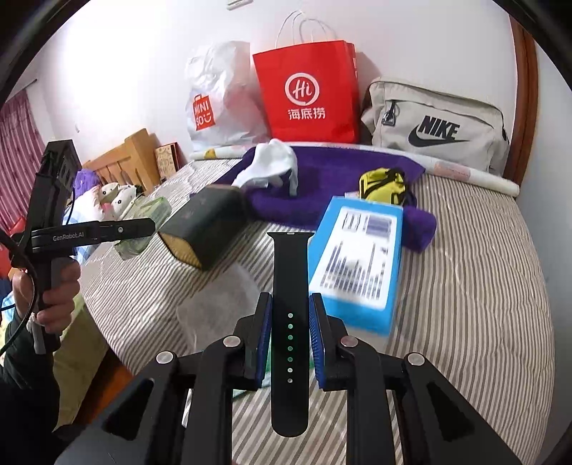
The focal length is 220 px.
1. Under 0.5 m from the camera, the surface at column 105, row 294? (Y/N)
Y.
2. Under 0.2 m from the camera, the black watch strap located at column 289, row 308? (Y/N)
Y.
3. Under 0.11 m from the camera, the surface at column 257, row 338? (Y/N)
Y.
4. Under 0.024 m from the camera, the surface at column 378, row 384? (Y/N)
N.
